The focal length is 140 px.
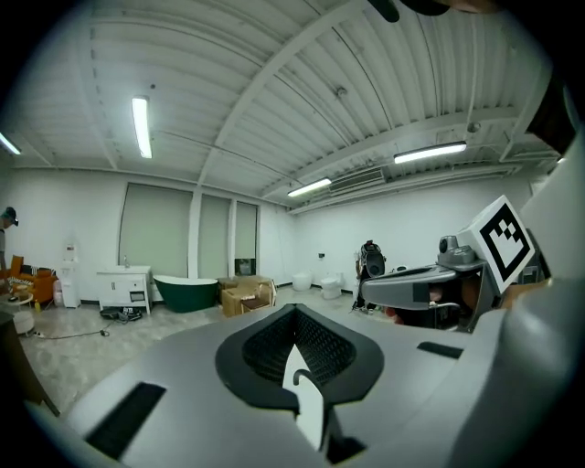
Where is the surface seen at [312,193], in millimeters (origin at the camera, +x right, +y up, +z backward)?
(572, 1254, -4079)

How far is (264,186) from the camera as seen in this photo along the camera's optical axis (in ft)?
12.088

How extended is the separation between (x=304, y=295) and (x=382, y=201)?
3.226 m

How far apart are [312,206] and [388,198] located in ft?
6.855

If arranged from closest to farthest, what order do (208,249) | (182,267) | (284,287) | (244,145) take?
(244,145)
(182,267)
(208,249)
(284,287)

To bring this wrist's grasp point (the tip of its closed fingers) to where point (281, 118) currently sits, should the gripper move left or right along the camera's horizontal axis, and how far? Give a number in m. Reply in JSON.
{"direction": "left", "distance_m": 0.166}

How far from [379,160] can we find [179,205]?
4581mm

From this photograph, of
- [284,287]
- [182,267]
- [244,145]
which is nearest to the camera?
[244,145]

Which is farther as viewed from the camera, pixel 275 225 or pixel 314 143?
pixel 275 225

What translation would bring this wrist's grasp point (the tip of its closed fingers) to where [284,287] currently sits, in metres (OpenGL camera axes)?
(-0.296, -1.716, -4.268)

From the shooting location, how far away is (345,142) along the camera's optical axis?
1.973m

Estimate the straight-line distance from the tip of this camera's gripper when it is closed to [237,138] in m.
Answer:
2.552

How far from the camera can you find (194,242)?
9.344 ft

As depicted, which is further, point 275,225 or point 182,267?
point 275,225

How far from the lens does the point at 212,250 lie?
324.1cm

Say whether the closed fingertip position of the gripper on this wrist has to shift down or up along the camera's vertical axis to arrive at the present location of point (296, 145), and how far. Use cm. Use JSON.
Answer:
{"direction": "up", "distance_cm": 159.3}

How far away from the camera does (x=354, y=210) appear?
364.5 cm

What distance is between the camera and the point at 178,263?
260.8 centimetres

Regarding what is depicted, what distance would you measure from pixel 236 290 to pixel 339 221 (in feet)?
10.579

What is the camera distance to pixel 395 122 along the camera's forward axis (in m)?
1.391

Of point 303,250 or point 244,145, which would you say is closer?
point 244,145

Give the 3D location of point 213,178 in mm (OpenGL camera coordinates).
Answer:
(-2015, 1404, -3044)

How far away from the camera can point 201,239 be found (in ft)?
10.074

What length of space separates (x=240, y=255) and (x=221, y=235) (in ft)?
2.621

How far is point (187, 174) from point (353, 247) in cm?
458.9

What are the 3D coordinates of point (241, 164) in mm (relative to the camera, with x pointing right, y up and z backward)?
(-1079, 1471, -2593)

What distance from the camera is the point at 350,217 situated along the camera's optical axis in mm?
3703
